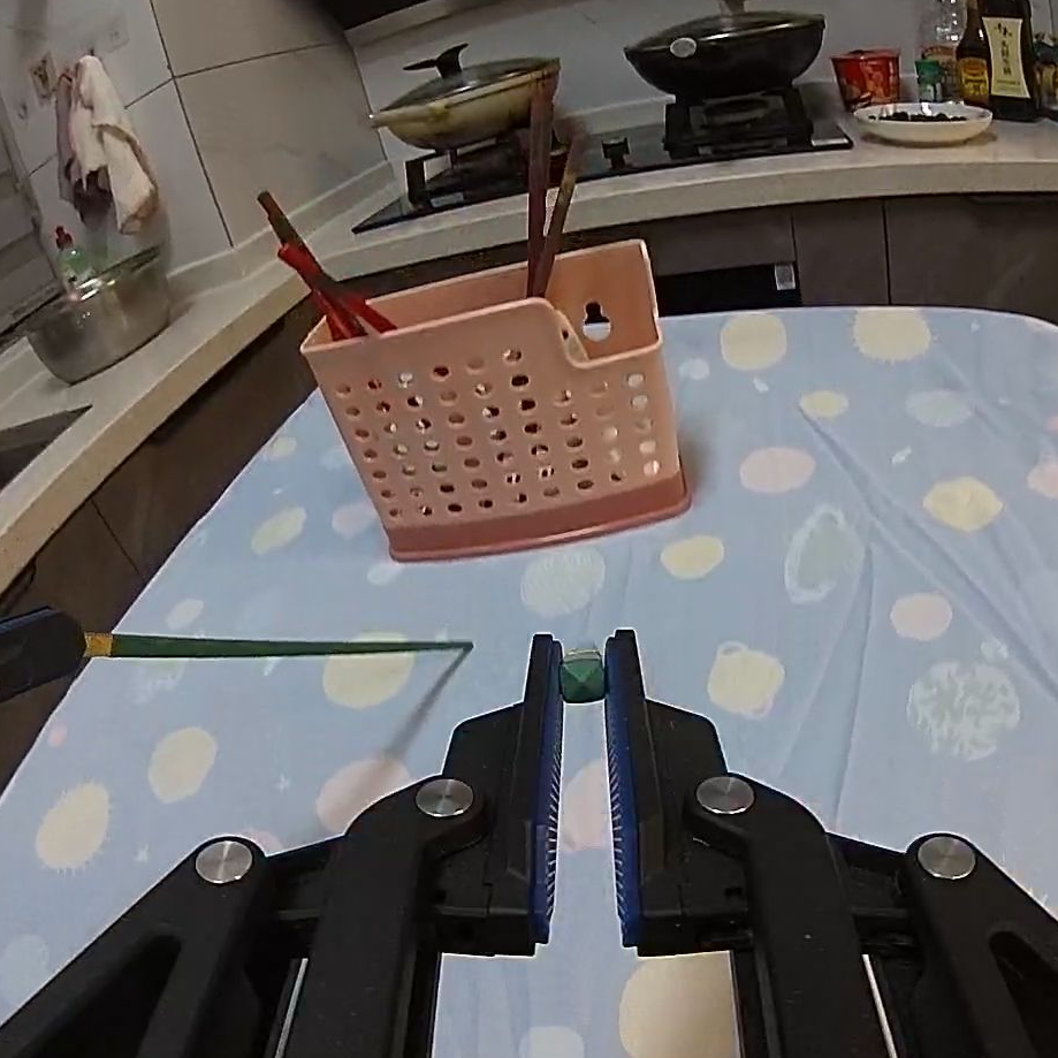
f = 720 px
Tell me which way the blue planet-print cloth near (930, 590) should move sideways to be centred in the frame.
left
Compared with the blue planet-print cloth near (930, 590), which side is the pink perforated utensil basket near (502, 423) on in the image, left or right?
left
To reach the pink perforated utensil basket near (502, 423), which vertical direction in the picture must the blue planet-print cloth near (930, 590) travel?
up
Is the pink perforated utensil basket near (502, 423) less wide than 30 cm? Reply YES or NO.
YES
